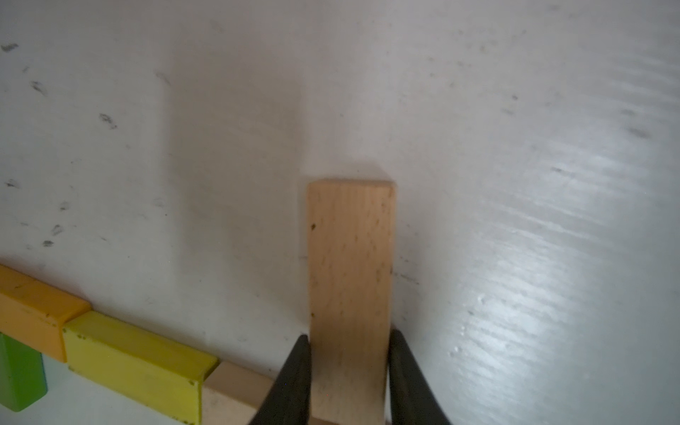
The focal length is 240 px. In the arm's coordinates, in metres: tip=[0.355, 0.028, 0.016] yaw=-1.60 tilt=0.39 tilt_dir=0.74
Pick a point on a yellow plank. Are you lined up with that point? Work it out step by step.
Yellow plank: pixel (135, 364)
Going straight down, the gripper lands at: (344, 345)
Gap right in the picture ≈ -0.099 m
Gap up in the picture ≈ -0.023 m
Picture right, in the arm's axes = (cos(yaw), sin(yaw)) = (cos(-1.60), sin(-1.60)) = (-0.029, -1.000)
Picture up, in the arm's axes = (-sin(yaw), cos(yaw)) = (1.000, -0.029)
Move = gap right × picture right + gap up × picture up = -0.099 × (-0.029, -1.000) + (-0.023) × (1.000, -0.029) = (-0.020, 0.100) m
Target = tip + move = (0.355, 0.028) + (-0.020, 0.100) = (0.335, 0.128) m
Distance to move = √((-0.020)² + 0.100²) = 0.102 m
Lined up (within 0.02 m)? 0.102 ≥ 0.02, so no
